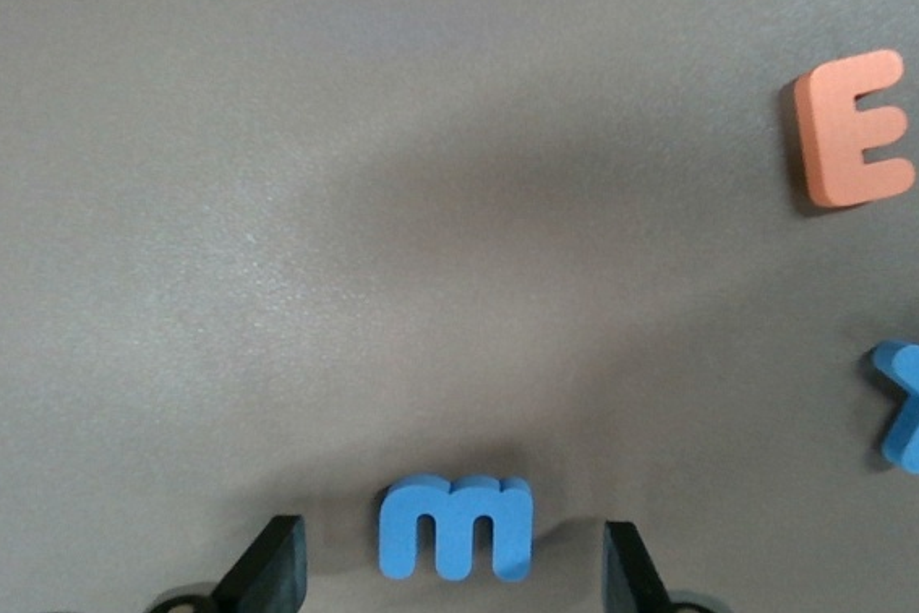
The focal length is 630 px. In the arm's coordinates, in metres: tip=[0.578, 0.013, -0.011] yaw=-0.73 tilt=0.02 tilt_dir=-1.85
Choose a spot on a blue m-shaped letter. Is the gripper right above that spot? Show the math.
Blue m-shaped letter: at (456, 529)
Where the gripper would land: (453, 560)
Error right in the image ~ 0.002 m
Error up in the image ~ 0.014 m
Image right, in the arm's axes = (cos(yaw), sin(yaw)) = (cos(-0.73), sin(-0.73)) = (0.745, -0.667)
Image up, in the arm's axes = (-sin(yaw), cos(yaw)) = (0.667, 0.745)
Move = error right * image right + error up * image up = 0.002 * (0.745, -0.667) + 0.014 * (0.667, 0.745) = (0.011, 0.009) m
Goal = tip + move = (0.578, 0.013) + (0.011, 0.009) = (0.589, 0.022) m
Distance to move = sqrt(0.011**2 + 0.009**2) = 0.014 m
Lined up (within 0.02 m)? 0.014 < 0.02, so yes
